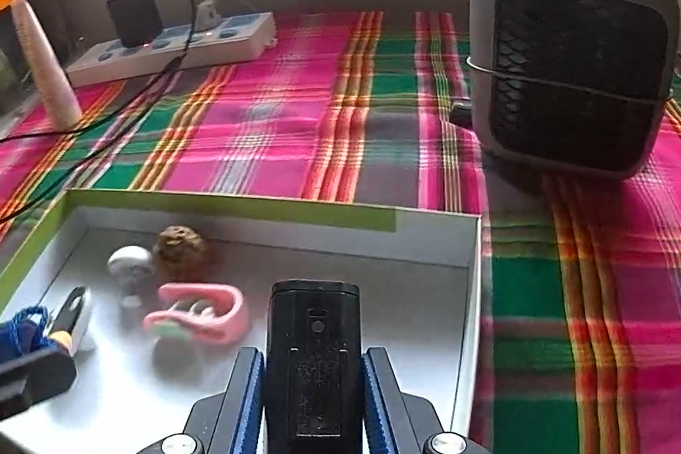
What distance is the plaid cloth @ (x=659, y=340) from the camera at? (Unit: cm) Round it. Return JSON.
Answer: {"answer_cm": 15}
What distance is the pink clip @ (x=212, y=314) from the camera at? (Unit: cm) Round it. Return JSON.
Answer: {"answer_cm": 19}
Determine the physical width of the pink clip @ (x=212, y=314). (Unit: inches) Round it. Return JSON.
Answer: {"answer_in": 1}
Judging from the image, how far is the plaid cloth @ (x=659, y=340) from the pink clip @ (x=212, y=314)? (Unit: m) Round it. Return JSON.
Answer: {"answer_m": 0.21}
